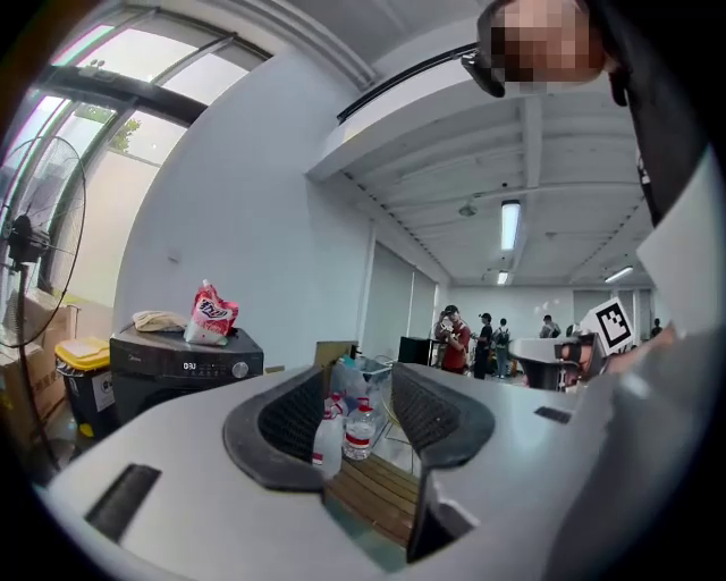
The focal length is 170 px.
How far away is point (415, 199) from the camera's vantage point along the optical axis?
6.723 ft

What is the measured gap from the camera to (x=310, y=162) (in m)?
1.533

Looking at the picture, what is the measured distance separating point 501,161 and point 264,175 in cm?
220.7

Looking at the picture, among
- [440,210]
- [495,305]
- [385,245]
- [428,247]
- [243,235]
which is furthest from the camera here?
[495,305]

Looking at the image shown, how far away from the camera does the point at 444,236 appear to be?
2851 mm

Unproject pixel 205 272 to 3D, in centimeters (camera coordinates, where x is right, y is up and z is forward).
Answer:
(-111.1, 8.9, 97.6)

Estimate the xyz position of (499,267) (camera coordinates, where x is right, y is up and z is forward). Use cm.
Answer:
(346.9, 45.1, 357.4)

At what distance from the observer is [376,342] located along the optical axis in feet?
8.684

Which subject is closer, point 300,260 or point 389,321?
point 300,260

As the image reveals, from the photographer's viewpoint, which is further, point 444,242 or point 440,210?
point 444,242

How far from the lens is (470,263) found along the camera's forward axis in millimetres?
3798

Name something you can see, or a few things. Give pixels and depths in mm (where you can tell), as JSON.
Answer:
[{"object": "red bag", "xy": [210, 316], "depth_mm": 566}, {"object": "washing machine", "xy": [170, 380]}]

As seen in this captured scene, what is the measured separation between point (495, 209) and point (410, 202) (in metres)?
1.159

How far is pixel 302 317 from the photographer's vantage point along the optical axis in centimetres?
158.0

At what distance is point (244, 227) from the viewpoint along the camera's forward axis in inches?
45.99

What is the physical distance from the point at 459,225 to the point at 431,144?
150.0 cm

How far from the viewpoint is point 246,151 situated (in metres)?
1.084

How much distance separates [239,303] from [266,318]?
250 mm
